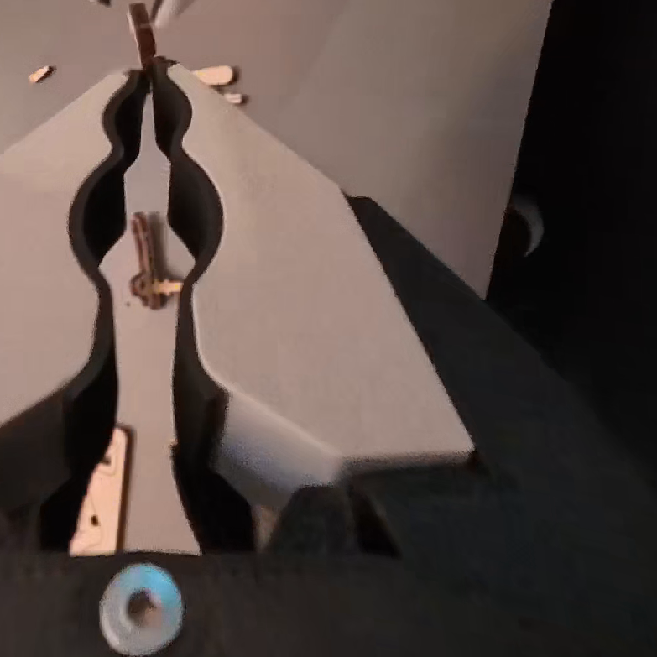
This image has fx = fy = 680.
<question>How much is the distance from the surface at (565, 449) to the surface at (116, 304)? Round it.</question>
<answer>roughly 20cm</answer>
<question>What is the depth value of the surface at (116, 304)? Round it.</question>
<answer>roughly 25cm</answer>
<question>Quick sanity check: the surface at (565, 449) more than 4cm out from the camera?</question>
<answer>yes</answer>
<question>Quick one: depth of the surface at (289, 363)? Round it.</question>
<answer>roughly 8cm</answer>
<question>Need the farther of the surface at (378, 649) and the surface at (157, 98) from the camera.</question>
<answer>the surface at (157, 98)</answer>
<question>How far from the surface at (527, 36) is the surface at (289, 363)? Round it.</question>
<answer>roughly 18cm</answer>
